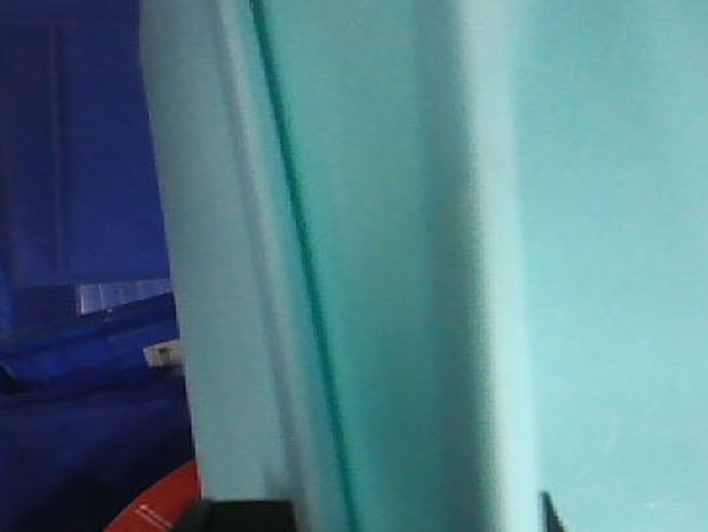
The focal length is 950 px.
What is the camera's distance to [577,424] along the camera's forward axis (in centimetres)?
20.7

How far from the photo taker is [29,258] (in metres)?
0.57

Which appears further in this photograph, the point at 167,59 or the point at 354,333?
the point at 167,59

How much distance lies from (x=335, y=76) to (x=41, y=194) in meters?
0.47

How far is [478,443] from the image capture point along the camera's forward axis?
78 mm

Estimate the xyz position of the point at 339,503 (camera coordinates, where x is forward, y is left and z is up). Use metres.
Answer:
(0.095, 0.001, -0.024)

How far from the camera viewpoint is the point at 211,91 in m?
0.14

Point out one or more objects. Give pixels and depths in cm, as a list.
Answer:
- blue bin wall (666, 248): 21.0 cm

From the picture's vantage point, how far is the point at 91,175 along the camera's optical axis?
52.7 centimetres

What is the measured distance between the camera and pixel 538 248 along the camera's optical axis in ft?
0.67

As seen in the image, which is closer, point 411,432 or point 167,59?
point 411,432

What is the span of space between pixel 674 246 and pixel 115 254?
0.42 metres

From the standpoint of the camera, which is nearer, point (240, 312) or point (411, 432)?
point (411, 432)

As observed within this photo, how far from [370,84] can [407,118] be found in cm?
1.1

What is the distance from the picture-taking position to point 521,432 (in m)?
0.08

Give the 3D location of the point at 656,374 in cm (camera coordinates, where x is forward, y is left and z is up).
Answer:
(21.0, -6.6, -2.4)

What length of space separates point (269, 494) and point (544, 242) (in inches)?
4.05

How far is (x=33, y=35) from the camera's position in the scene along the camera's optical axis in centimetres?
45.9
